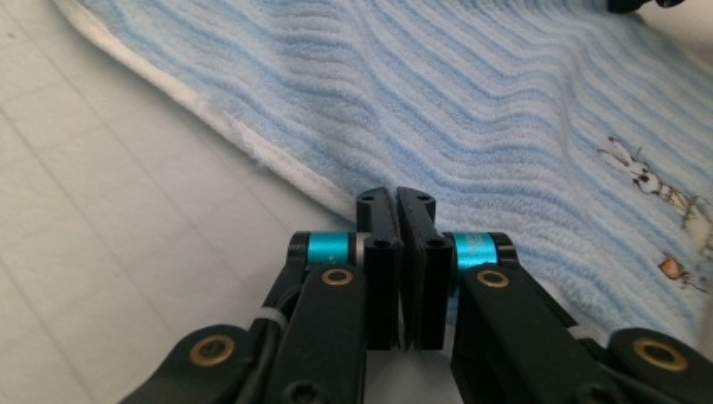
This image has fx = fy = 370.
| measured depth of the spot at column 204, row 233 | 10.5 centimeters. |
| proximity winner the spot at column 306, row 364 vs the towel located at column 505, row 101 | The spot at column 306, row 364. |
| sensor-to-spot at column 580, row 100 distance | 18.7 centimeters. |
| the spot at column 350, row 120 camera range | 12.1 centimeters. |
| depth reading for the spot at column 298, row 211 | 11.6 centimeters. |
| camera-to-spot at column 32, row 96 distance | 11.6 centimeters. |
